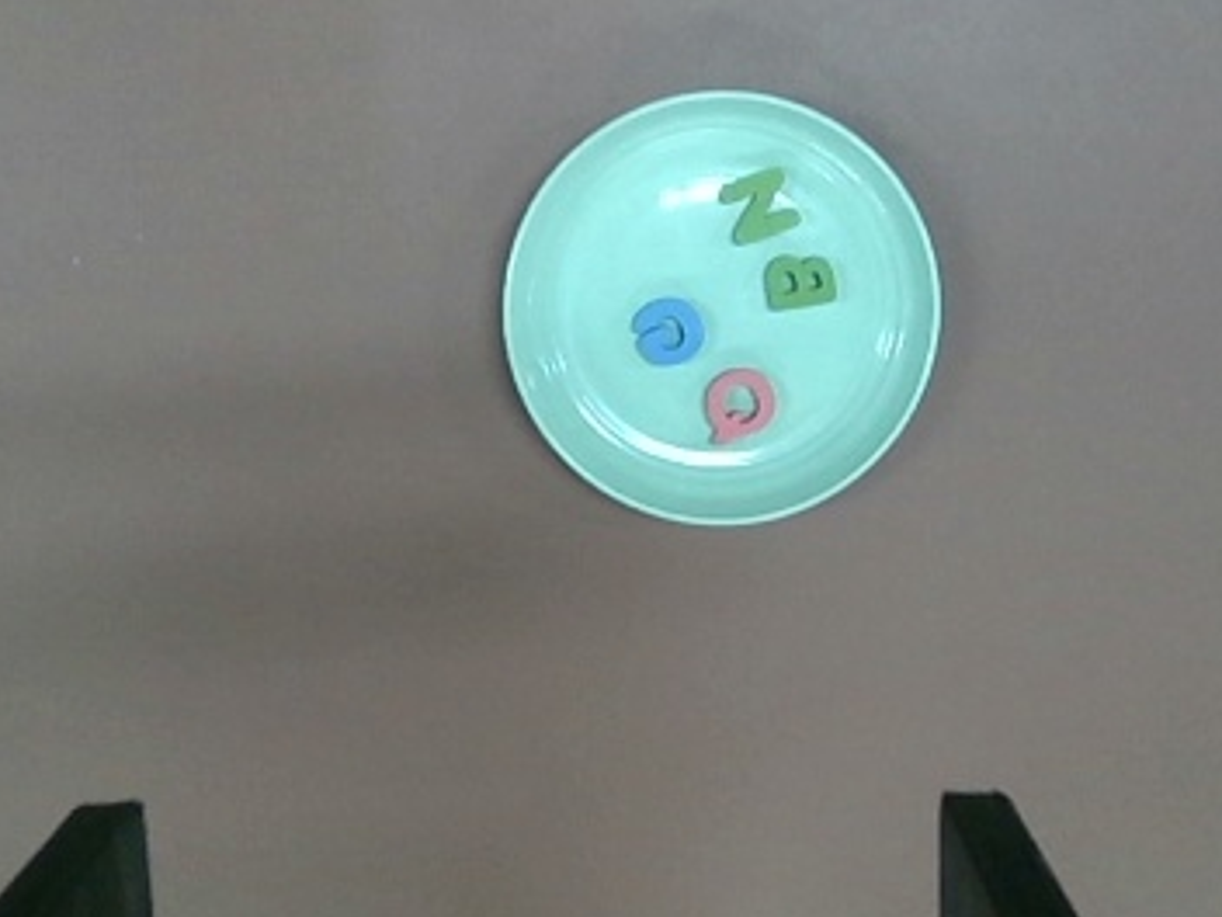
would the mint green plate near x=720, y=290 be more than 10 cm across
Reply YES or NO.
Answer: YES
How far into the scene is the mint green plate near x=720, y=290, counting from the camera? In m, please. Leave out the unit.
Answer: 0.628
